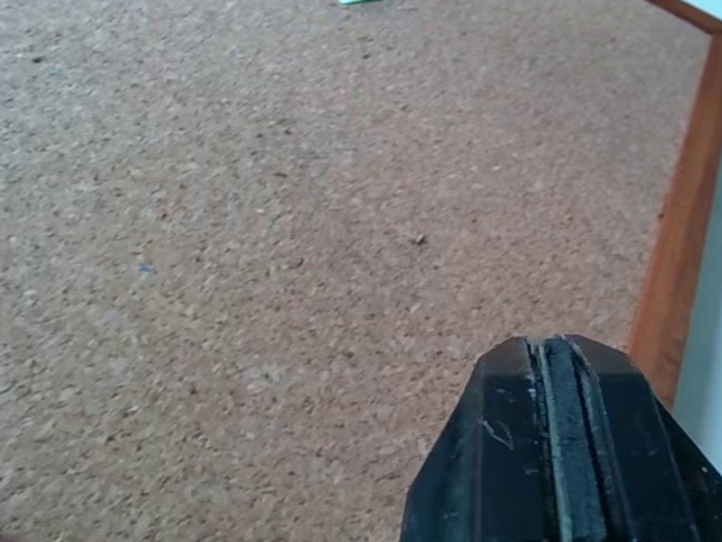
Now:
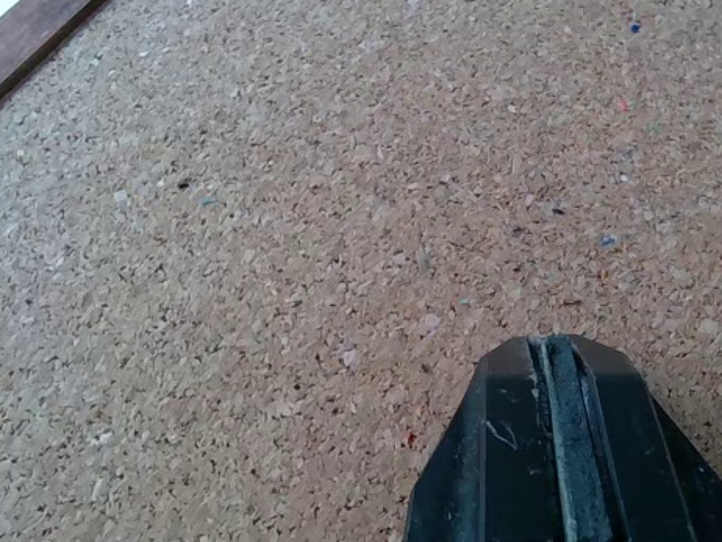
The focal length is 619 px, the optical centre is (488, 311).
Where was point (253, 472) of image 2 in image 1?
[53, 215]
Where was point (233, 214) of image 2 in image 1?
[70, 85]
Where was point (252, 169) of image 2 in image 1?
[90, 65]
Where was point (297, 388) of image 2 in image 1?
[94, 181]
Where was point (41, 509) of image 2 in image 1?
out of view
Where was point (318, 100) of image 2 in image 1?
[147, 40]
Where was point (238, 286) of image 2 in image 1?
[65, 123]
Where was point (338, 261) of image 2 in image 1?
[139, 126]
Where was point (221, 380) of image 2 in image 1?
[40, 167]
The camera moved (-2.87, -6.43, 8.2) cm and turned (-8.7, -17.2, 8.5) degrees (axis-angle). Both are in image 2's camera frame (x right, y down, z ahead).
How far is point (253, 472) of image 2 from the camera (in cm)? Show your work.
Match in image 1: (53, 215)
Lens distortion: too large to triangulate
Estimated depth ≈ 10.0 cm
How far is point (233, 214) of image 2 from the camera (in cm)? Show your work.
Match in image 1: (70, 85)
Lens distortion: too large to triangulate
Estimated depth ≈ 12.4 cm
